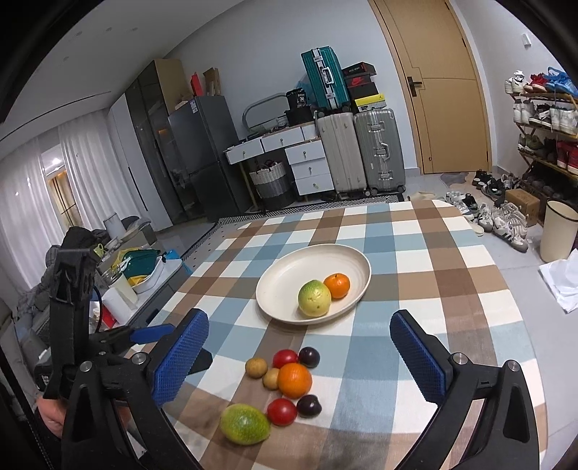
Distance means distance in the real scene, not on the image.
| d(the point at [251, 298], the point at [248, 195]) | 2165 mm |
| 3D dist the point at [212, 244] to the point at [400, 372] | 1959 mm |
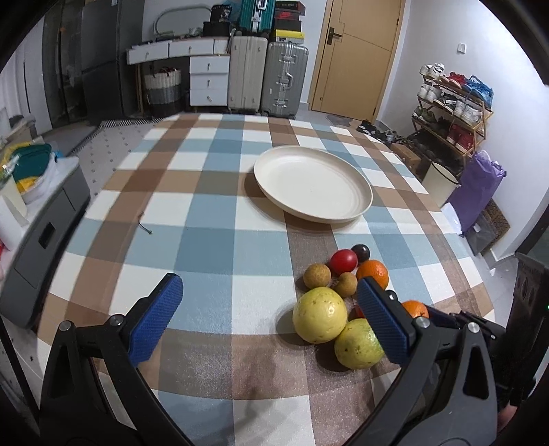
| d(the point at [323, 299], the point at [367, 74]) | 2639 mm |
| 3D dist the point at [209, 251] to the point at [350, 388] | 210 mm |
